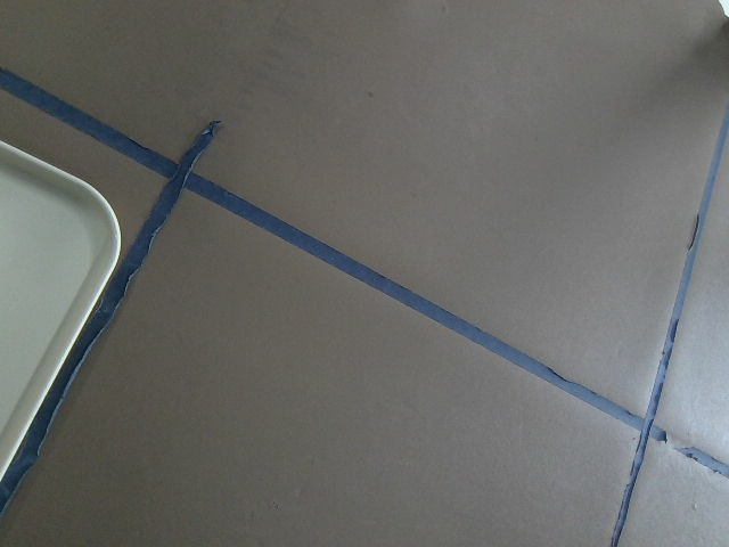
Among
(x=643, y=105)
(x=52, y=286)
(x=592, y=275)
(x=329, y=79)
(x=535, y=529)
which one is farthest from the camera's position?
(x=643, y=105)

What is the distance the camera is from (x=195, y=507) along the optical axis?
290mm

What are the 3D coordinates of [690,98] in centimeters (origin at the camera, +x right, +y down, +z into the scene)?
(29.8, -16.3, 48.2)

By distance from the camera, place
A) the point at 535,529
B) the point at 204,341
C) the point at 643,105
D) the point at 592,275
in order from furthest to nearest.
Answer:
the point at 643,105
the point at 592,275
the point at 535,529
the point at 204,341

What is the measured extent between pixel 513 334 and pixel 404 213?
12.0 centimetres

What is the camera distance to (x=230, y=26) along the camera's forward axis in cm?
31.6

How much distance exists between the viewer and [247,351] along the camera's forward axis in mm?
307

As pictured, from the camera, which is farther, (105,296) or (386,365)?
(386,365)

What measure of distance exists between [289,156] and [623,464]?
0.347 meters

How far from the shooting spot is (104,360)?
277 mm

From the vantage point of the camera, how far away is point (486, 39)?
39.3 cm

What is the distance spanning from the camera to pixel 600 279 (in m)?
0.422

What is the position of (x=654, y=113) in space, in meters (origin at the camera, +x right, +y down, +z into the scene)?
(0.252, -0.142, 0.460)

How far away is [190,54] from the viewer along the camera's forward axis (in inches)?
12.04

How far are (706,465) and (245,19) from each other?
1.661 feet

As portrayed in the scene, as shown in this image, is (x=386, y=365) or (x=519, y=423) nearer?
(x=386, y=365)

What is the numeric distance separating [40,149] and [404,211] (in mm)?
212

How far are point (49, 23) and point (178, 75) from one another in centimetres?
6.7

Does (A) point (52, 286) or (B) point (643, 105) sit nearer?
(A) point (52, 286)

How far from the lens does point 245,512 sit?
0.300m

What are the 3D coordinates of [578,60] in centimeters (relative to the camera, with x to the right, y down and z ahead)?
(17.2, -17.5, 42.8)

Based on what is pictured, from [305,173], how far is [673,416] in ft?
1.201

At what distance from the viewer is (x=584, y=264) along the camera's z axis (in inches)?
16.38
